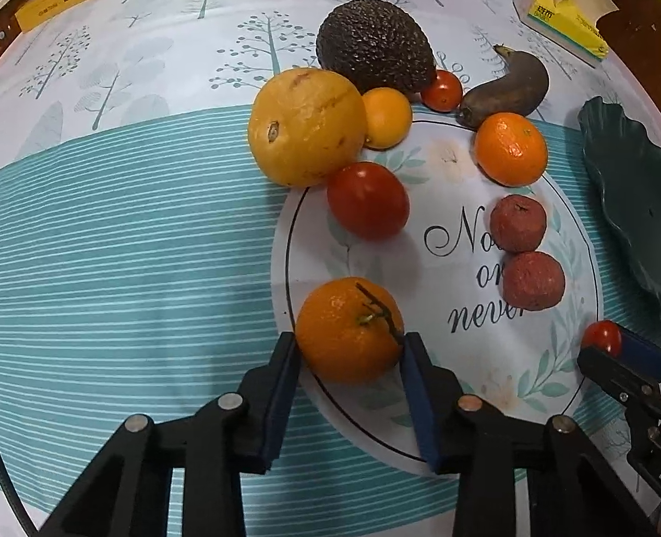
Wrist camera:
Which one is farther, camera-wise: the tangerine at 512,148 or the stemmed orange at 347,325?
tangerine
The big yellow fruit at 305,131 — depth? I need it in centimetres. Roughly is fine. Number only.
11
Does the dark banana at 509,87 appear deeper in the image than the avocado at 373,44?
yep
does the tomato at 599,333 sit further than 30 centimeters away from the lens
nope
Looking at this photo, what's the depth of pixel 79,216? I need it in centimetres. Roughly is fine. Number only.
13
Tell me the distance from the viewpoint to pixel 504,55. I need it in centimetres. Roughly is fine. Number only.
22
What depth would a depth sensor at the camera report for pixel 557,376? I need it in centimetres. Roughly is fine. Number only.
13
